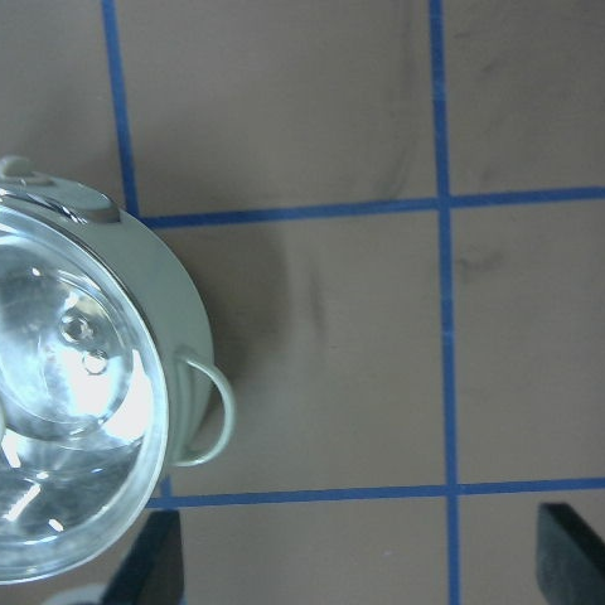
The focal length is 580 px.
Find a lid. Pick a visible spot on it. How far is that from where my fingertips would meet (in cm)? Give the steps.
Where the fingertips would meet: at (355, 517), depth ≈ 16.0 cm
Lid: at (38, 409), depth ≈ 41.3 cm
Ahead = object depth − fingertip depth = 41.3 − 16.0 = 25.3 cm
Right of the fingertips ≈ -20.8 cm
Down from the fingertips ≈ 1.8 cm
Total distance = √(ahead² + right² + down²) = √(25.3² + (-20.8)² + 1.8²) = 32.8 cm
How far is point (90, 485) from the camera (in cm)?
38.9
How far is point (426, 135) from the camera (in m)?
0.446
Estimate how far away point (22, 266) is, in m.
0.387
